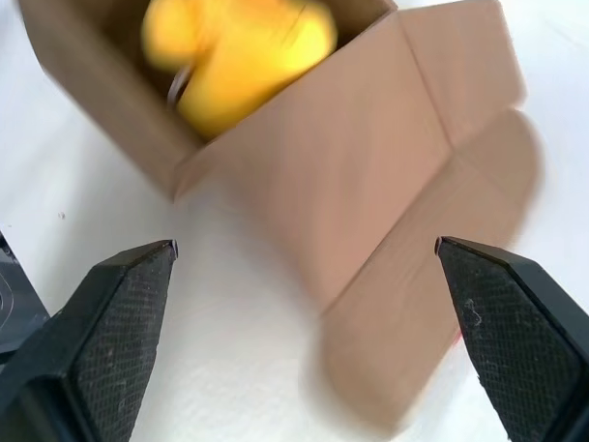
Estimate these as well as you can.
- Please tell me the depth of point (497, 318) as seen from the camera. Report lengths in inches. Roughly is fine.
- 3 inches.
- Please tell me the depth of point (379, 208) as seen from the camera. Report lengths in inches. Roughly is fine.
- 8 inches.
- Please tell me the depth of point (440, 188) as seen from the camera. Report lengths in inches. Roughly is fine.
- 9 inches.
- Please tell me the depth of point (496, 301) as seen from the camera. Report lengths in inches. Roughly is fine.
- 3 inches.
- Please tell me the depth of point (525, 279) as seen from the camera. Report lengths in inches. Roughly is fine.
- 3 inches.
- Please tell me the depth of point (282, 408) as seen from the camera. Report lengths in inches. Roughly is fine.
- 7 inches.
